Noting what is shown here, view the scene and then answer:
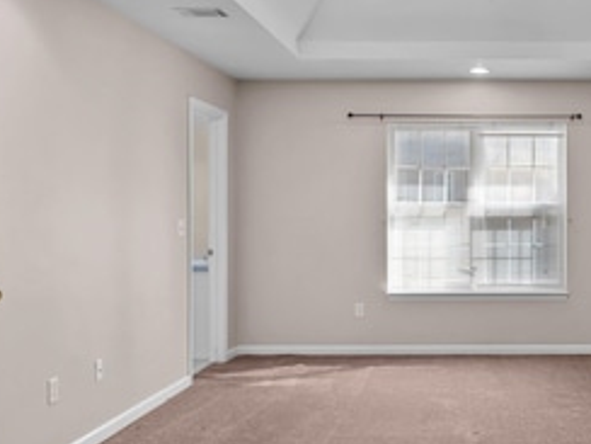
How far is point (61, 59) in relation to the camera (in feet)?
13.0

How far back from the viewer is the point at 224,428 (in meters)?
4.45

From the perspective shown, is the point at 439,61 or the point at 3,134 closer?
the point at 3,134

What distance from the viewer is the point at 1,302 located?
3.53m

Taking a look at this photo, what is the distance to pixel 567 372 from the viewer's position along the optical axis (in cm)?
528

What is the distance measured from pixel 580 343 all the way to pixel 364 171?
2474mm

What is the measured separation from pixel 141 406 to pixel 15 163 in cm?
191

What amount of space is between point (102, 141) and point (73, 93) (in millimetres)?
369

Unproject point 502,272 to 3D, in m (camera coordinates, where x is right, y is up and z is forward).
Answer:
(1.86, -0.46, 6.05)

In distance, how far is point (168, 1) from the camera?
421 centimetres

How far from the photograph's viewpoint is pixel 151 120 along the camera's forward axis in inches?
194

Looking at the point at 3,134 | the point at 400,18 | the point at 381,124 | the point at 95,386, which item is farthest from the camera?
the point at 381,124

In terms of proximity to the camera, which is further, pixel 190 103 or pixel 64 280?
pixel 190 103

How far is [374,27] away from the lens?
5261 millimetres

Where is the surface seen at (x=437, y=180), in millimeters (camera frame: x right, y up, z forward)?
(1285, 370, 6173)

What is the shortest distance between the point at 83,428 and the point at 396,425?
1.70m

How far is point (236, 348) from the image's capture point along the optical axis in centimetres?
655

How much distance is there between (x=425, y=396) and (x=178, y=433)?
1.59 m

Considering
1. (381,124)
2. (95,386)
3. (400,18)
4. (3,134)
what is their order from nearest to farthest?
(3,134) < (95,386) < (400,18) < (381,124)

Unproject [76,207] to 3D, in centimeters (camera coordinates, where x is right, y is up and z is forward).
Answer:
(-109, 8, 412)

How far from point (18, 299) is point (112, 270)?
33.5 inches

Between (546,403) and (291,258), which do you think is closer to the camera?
(546,403)

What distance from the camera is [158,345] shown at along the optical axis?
509 centimetres
